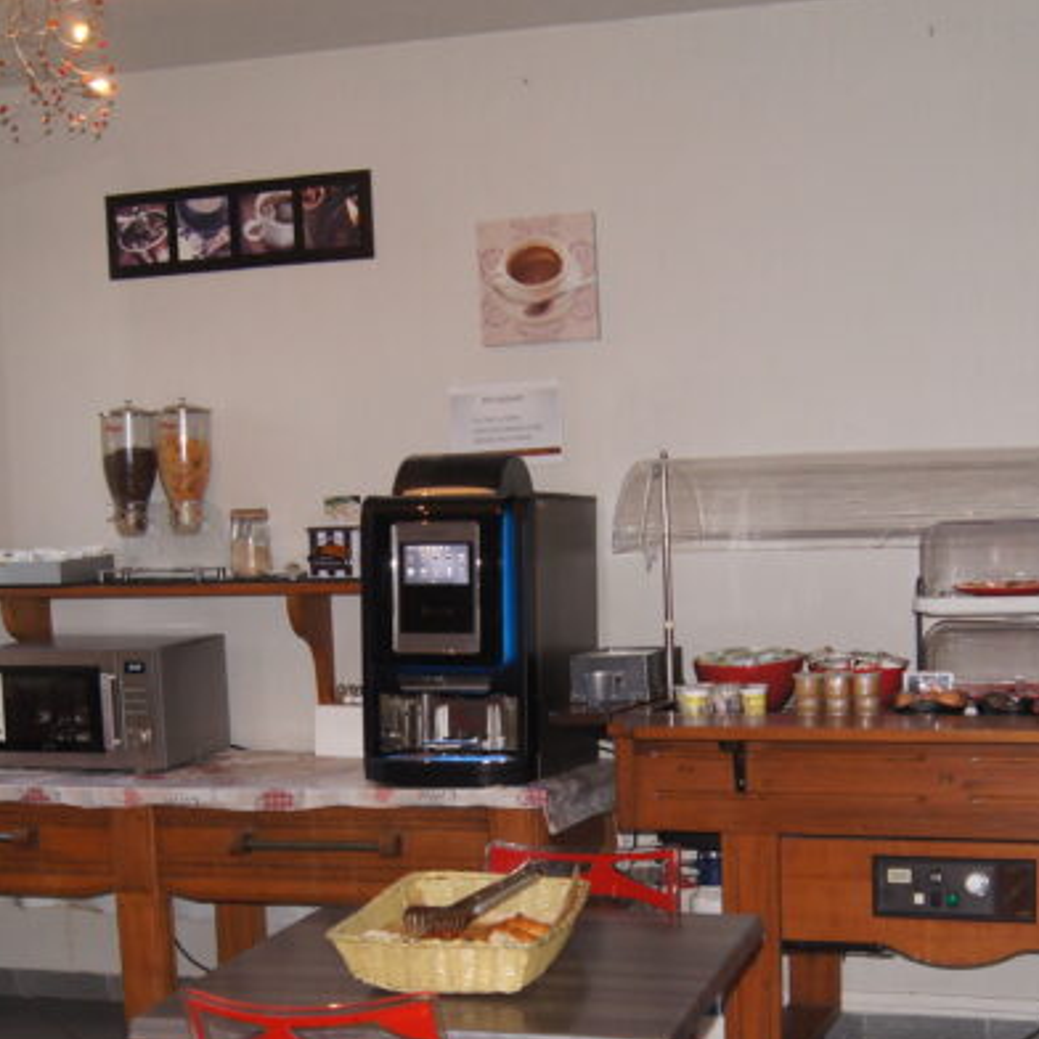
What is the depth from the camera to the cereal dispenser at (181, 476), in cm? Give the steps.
Edge pixels: (183, 401), (183, 535)
True size parallel to the image plane ≈ 35.2 cm
Size in the image = 535 - 401 = 134 px
Focal length ≈ 2030 px
Depth = focal length · true size / size in the image = 2030 · 35.2 / 134 = 533.3 cm
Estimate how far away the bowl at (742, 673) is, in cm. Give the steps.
Edge pixels: (697, 657), (793, 694)
True size parallel to the image plane ≈ 23.3 cm
Size in the image = √((793 - 697)² + (694 - 657)²) = 103 px
Depth = focal length · true size / size in the image = 2030 · 23.3 / 103 = 459.2 cm
